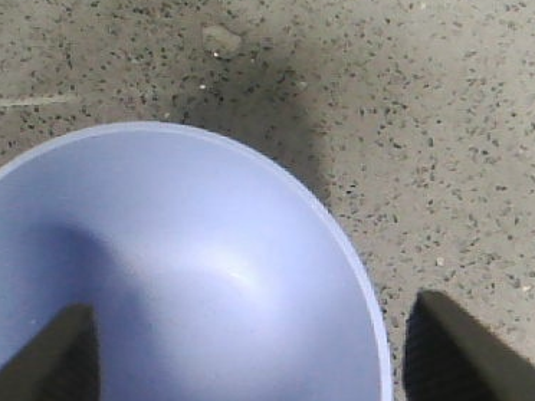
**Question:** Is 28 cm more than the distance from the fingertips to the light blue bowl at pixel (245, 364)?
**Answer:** Yes.

